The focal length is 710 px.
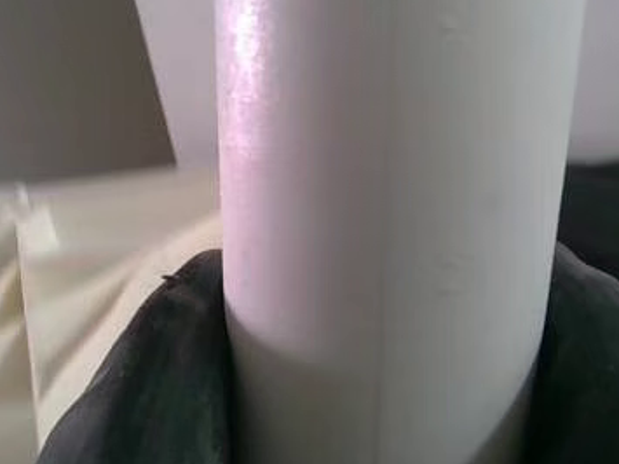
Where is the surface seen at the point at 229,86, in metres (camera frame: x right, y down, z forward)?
(-0.008, -0.014, 0.069)

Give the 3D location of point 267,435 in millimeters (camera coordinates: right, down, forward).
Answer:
(-4, 21, 72)

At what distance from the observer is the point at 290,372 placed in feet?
0.225

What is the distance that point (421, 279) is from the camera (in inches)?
2.49

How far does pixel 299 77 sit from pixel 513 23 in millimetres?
19

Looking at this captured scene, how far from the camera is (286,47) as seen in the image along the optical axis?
0.062m

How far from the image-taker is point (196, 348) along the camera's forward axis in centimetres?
7.1

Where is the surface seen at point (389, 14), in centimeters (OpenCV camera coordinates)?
(0.7, -1.8, 5.9)

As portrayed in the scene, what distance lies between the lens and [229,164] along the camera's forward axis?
0.071 meters

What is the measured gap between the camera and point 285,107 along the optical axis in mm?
64

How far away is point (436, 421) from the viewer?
0.067 metres

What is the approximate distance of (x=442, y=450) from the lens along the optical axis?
6.8 cm

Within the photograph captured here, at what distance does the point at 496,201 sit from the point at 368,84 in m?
0.016

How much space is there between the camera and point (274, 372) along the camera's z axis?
7.0 cm

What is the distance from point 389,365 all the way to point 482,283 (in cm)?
1.1

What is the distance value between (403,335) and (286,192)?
17 millimetres
